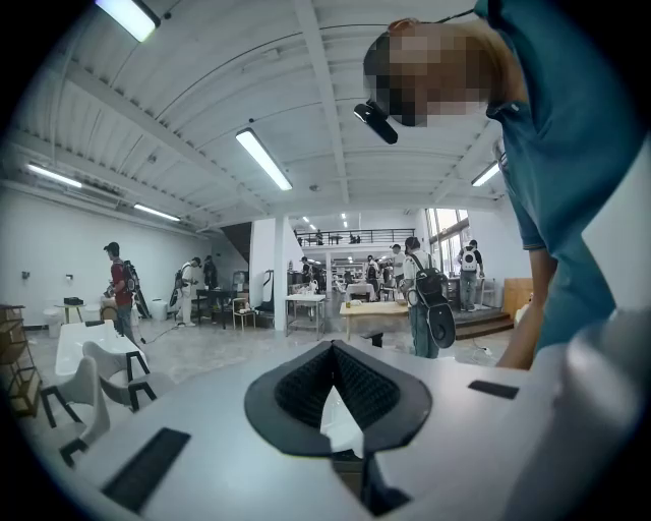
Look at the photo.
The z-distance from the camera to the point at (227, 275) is 4.65 m.
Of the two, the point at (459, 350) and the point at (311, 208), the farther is the point at (311, 208).
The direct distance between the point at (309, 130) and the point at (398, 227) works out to 4.74 m.
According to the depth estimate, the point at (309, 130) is 1.52 m from the camera.
